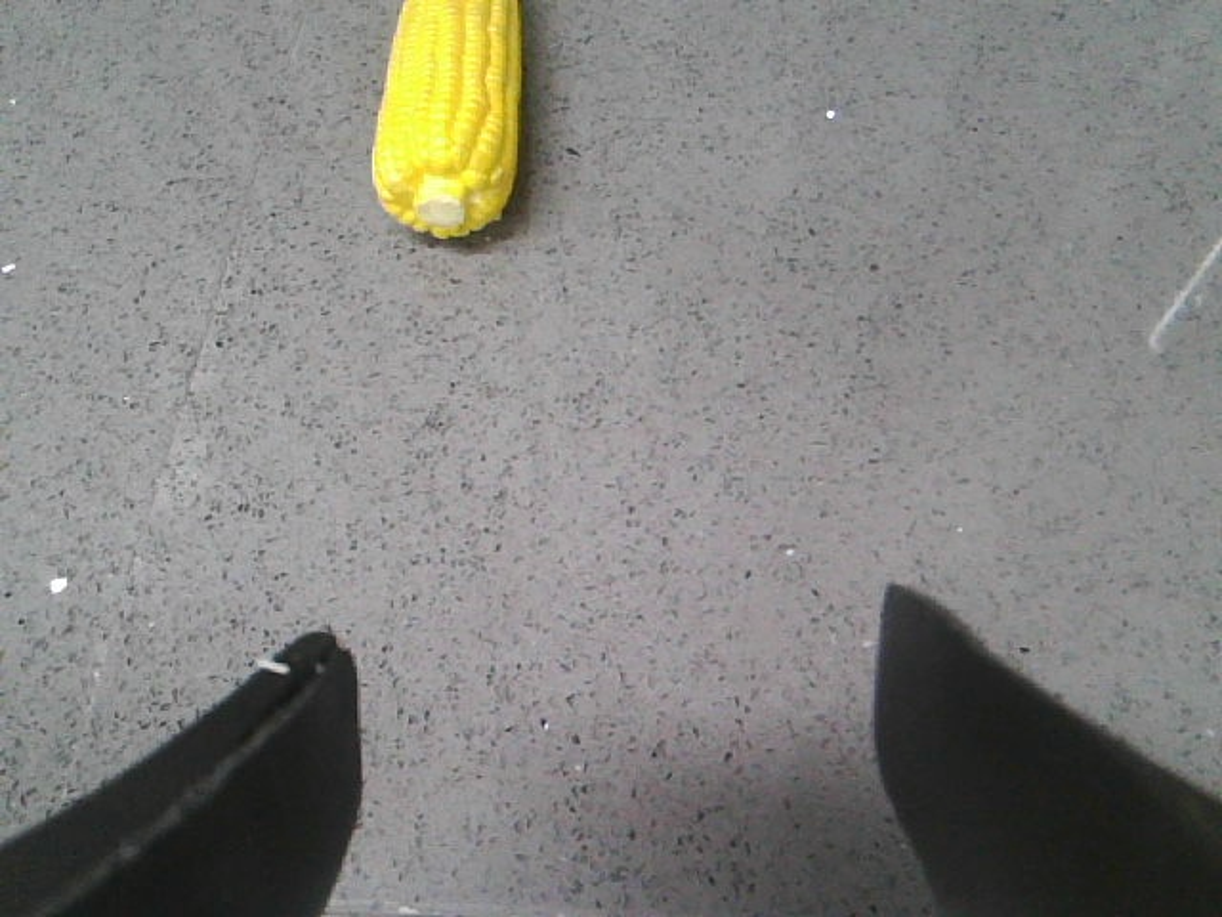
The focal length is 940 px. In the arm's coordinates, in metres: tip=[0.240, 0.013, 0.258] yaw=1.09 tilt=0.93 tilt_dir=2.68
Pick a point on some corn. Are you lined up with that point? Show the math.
Corn: pixel (451, 100)
Spot straight below the gripper: (644, 877)
Error right in the image ≈ -0.058 m
Error up in the image ≈ 0.236 m
Image right, in the arm's axes = (cos(yaw), sin(yaw)) = (cos(1.09), sin(1.09)) = (0.462, 0.887)
Image up, in the arm's axes = (-sin(yaw), cos(yaw)) = (-0.887, 0.462)
Move = error right × image right + error up × image up = -0.058 × (0.462, 0.887) + 0.236 × (-0.887, 0.462) = (-0.236, 0.058) m
Target = tip + move = (0.240, 0.013) + (-0.236, 0.058) = (0.004, 0.071) m
Length of the move = √((-0.236)² + 0.058²) = 0.243 m
Lined up (within 0.02 m)? 0.243 ≥ 0.02, so no
